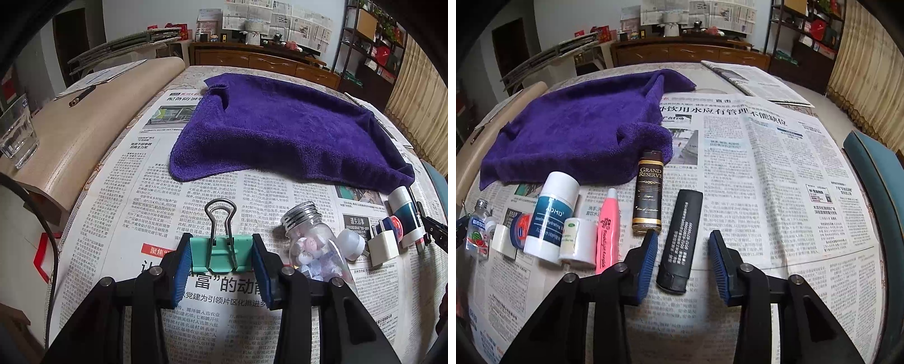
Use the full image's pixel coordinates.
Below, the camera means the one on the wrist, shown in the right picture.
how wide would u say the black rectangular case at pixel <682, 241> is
About 2.1 cm
